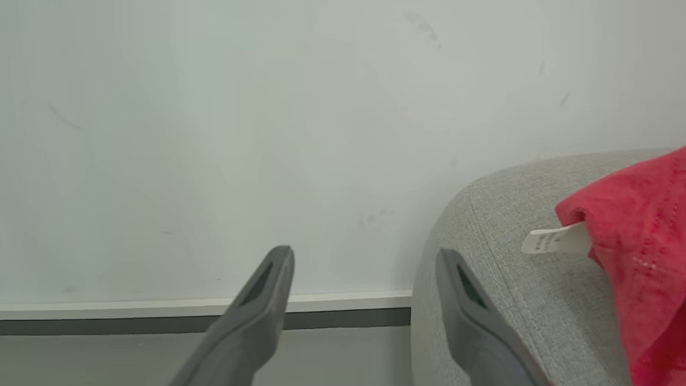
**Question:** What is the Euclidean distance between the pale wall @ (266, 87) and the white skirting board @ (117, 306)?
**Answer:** 17.3 inches.

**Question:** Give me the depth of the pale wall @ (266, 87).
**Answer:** 16.5 inches.

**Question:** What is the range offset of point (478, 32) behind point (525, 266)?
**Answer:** 7.7 inches.

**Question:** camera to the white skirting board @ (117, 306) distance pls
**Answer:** 22.7 inches.

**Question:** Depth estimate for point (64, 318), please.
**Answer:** 23.6 inches.

